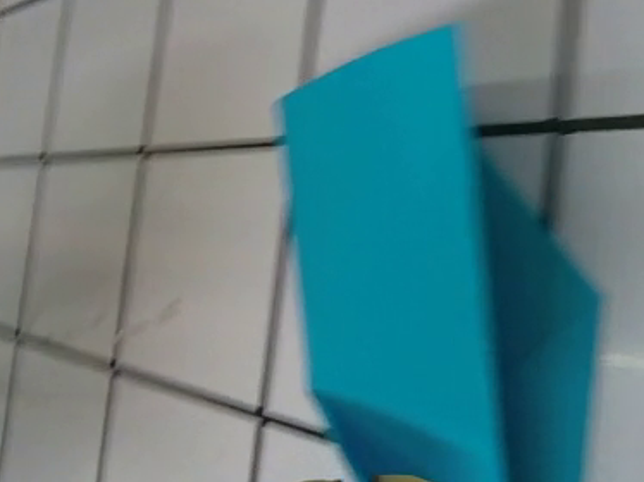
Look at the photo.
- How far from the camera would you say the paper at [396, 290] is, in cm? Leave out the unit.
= 17.9
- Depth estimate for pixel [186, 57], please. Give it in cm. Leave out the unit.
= 30.5
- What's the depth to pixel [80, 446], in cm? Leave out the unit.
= 32.3
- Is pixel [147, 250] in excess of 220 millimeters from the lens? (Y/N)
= Y
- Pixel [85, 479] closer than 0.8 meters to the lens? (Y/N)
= Y
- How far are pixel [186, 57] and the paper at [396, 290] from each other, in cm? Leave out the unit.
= 17.6
